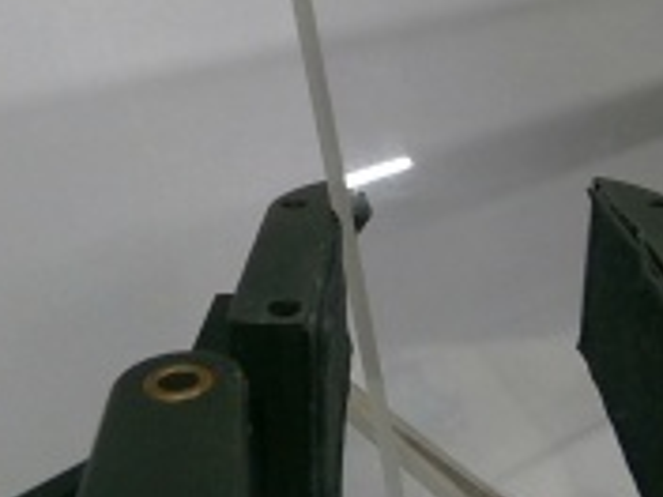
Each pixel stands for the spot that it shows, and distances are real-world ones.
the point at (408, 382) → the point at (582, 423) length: 4.0 centimeters.
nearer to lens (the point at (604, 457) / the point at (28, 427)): The point at (28, 427).
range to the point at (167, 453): 6.5 centimeters.
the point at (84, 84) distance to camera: 19.6 centimeters.
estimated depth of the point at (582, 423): 17.9 centimeters.
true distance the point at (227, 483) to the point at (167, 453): 0.6 centimeters.
